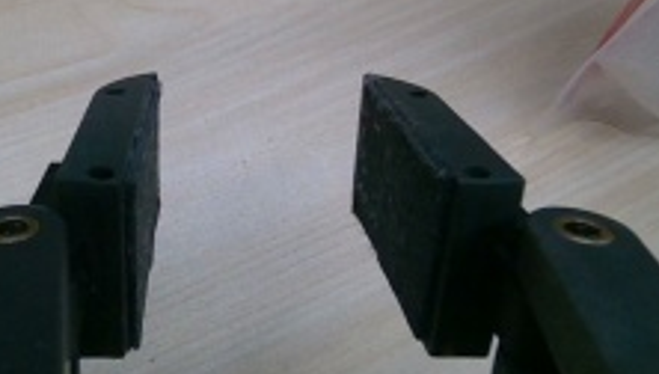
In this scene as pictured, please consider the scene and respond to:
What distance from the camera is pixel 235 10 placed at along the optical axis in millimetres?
193

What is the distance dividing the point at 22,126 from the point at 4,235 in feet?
0.32

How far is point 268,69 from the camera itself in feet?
0.60

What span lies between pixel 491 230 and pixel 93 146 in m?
0.05

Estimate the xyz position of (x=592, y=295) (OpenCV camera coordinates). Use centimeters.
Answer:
(2.6, 1.1, 7.1)

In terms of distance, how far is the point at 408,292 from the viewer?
97 millimetres

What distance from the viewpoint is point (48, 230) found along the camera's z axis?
0.07m

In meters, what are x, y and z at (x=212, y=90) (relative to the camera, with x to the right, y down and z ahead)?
(-0.033, -0.027, 0.175)

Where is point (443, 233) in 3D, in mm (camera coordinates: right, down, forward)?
(14, 6, 86)

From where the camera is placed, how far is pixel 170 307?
0.468 ft

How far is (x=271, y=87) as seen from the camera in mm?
181

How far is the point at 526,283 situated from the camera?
8.0 centimetres

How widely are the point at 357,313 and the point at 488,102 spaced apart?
0.08 m

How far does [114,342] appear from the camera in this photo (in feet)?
0.27

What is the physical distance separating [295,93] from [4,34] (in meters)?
0.08

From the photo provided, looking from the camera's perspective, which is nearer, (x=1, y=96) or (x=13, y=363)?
(x=13, y=363)

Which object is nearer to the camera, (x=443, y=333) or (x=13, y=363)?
(x=13, y=363)

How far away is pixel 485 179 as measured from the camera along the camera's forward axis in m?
0.08

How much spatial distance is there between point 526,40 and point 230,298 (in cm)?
13.3

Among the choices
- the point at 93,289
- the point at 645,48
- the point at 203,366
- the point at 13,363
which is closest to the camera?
the point at 13,363

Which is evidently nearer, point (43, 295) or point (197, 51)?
point (43, 295)

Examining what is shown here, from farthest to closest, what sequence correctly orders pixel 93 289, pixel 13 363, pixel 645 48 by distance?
pixel 645 48, pixel 93 289, pixel 13 363

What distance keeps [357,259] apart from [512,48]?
0.10 meters
